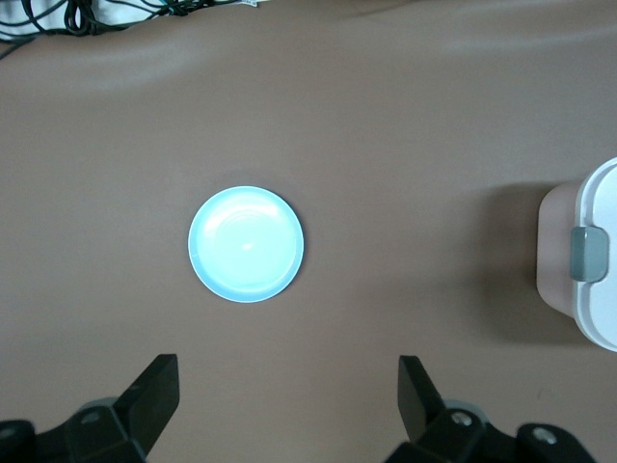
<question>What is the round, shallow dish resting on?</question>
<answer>A plain brownish surface</answer>
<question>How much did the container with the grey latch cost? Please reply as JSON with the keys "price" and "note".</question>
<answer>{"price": null, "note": "The price can't be told from the photo."}</answer>
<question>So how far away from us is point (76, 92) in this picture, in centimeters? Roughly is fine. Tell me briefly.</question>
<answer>Looks like 62 centimeters.</answer>
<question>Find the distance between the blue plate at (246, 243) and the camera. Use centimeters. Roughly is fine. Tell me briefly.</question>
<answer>61 centimeters, roughly.</answer>
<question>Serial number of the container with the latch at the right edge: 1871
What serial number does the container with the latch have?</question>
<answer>The container's serial number is 1871.</answer>
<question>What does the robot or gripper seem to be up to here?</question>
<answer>Possibly getting ready to pick something up</answer>
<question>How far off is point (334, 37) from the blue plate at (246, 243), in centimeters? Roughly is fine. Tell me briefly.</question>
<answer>I'd say 36 centimeters.</answer>
